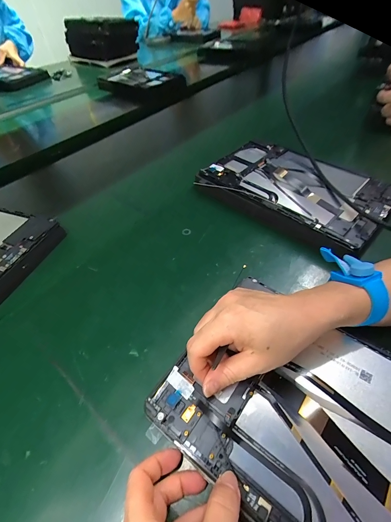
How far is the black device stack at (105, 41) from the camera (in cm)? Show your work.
Edges: (65, 37), (137, 37)
Real size ≈ 25.7 cm
Size in pixels = 137 - 65 = 72 px
Focal length ≈ 260 px
Distance = focal length · real size / size in pixels = 260 · 25.7 / 72 = 92.8 cm
